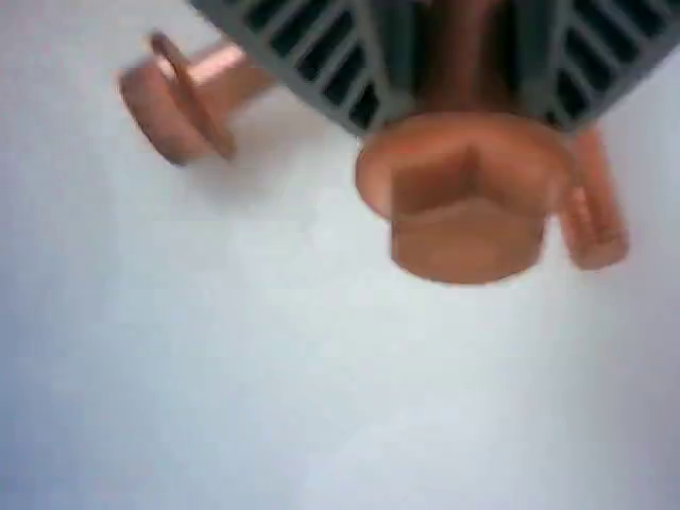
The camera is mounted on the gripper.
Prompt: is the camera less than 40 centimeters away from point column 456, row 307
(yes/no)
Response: yes

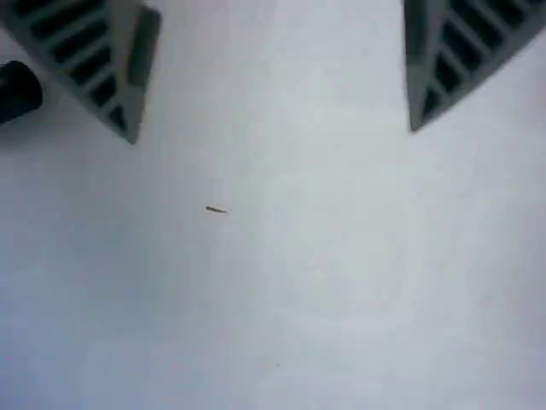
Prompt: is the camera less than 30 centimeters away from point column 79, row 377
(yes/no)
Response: yes

